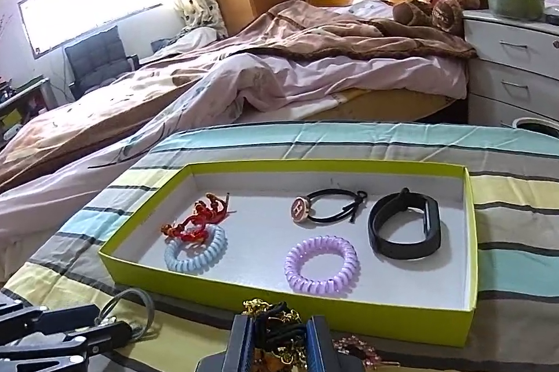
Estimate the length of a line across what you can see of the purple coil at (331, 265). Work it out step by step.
Real span ≈ 5.2 cm
Edge pixels: (284, 265), (358, 265)
Span in pixels = 358 − 284 = 74 px
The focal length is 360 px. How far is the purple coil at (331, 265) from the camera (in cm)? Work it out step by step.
Distance = focal length × real span / span in pixels = 360 × 5.2 / 74 = 25.3 cm
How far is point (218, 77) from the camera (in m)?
0.758
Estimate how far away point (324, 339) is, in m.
0.101
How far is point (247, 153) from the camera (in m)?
0.437
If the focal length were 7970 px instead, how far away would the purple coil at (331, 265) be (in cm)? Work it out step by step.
Distance = focal length × real span / span in pixels = 7970 × 5.2 / 74 = 560.1 cm
